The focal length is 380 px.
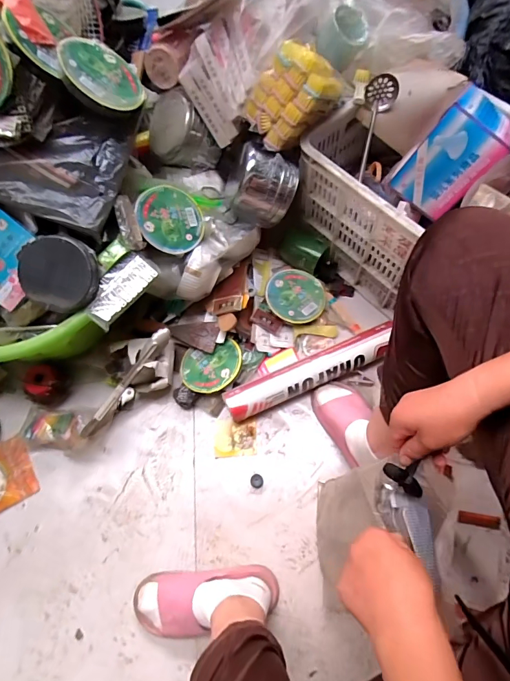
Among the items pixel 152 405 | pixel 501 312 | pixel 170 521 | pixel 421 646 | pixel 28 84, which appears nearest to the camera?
pixel 421 646

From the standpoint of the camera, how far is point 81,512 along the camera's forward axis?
2.485ft

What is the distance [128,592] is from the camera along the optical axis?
0.69m

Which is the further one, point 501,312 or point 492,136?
point 492,136

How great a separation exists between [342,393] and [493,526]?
33.1 cm

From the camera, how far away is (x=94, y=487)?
2.539 feet

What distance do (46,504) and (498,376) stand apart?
2.684 feet

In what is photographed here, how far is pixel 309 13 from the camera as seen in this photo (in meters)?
0.66

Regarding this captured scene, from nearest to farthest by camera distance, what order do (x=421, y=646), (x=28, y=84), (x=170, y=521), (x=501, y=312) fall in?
(x=421, y=646) → (x=501, y=312) → (x=28, y=84) → (x=170, y=521)

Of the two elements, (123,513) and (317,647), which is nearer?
(317,647)

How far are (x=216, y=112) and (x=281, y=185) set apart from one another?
0.592 feet

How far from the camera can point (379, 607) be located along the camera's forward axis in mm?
314

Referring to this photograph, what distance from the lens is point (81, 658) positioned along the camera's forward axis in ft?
2.16

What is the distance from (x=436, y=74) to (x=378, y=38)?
0.13m

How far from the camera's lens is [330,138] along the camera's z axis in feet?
2.60

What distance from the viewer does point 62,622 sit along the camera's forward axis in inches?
26.96

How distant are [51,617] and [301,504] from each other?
0.50 m

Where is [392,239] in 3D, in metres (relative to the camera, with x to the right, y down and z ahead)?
(0.260, -0.191, 0.728)

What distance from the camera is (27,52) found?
1.903 ft

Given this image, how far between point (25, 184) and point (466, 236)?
67.7 cm

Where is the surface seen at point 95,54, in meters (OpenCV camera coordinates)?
(-0.262, -0.470, 0.635)

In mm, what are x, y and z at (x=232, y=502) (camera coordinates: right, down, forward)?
(-45, 317, 746)

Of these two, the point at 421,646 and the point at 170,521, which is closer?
the point at 421,646
